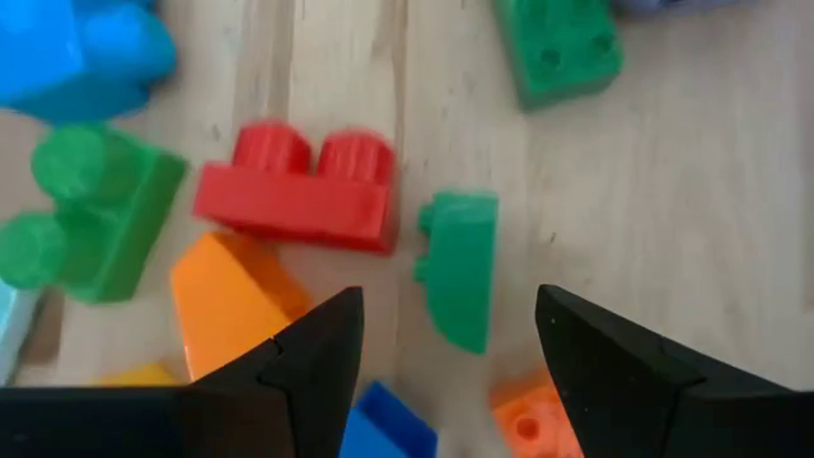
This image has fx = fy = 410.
Prompt: Compared with the right side of the image, does the left side show more or less of the green brick at (x=74, y=248)?
Response: More

Prompt: Suppose the blue brick at (x=85, y=48) stays put and the gripper edges right from the camera's view. Does the gap between them shrink?
Response: No

